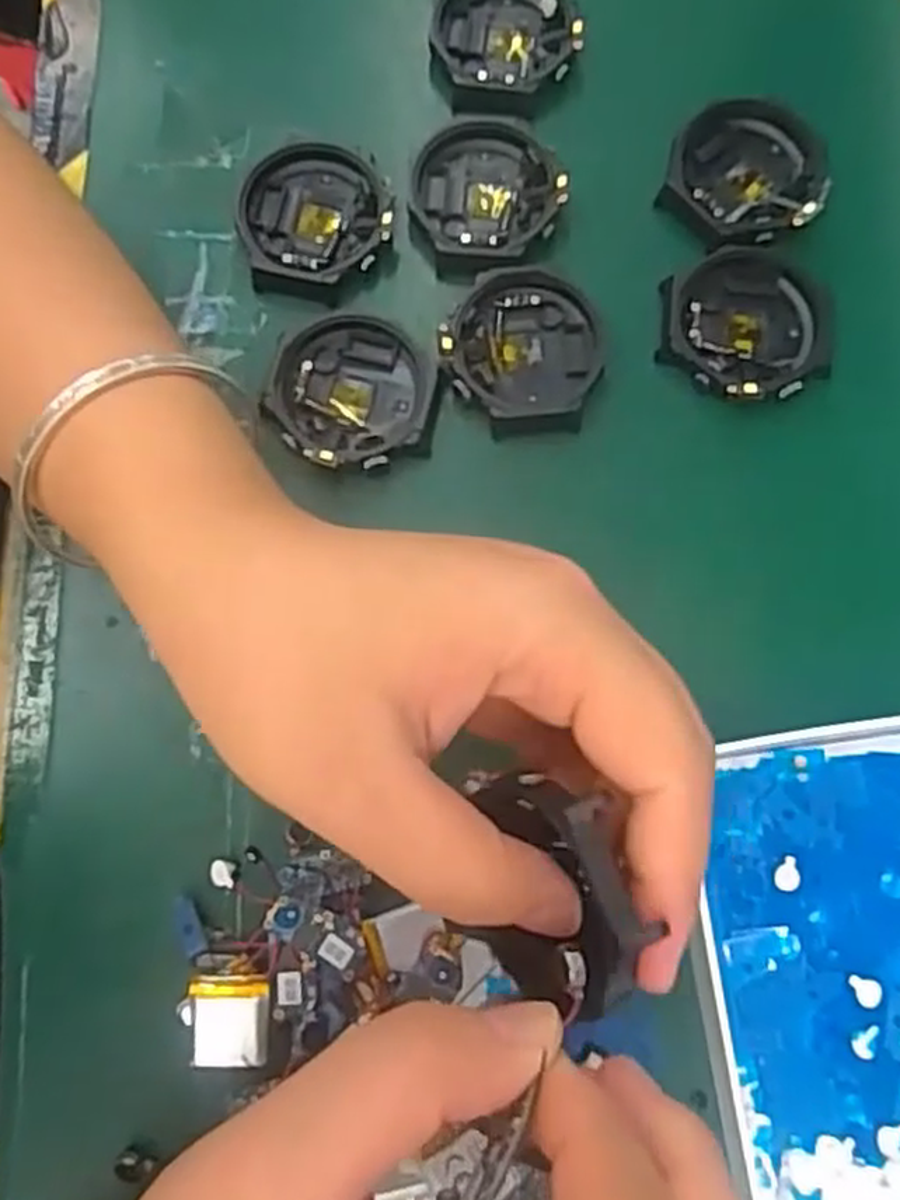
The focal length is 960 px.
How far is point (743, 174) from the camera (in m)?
0.31
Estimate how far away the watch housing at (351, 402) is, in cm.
29.7
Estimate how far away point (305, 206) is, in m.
0.30
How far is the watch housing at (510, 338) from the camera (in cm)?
30.2
